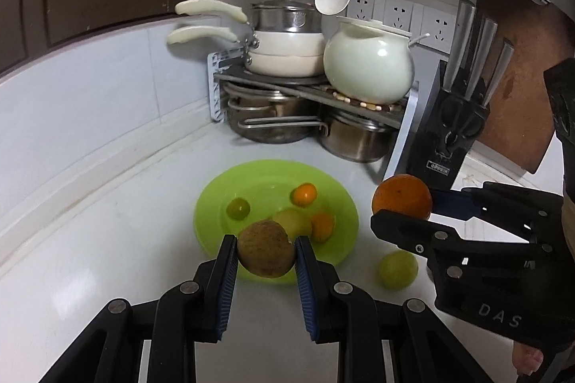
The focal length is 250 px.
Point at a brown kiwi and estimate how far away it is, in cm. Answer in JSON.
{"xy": [266, 248], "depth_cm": 10.3}
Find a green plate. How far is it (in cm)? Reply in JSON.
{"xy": [211, 203], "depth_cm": 34.0}
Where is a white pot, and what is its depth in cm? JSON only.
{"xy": [368, 65], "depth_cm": 30.2}
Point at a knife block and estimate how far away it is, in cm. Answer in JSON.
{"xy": [452, 133], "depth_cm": 28.5}
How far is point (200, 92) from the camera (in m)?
0.518
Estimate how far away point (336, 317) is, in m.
0.066
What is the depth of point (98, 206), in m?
0.341
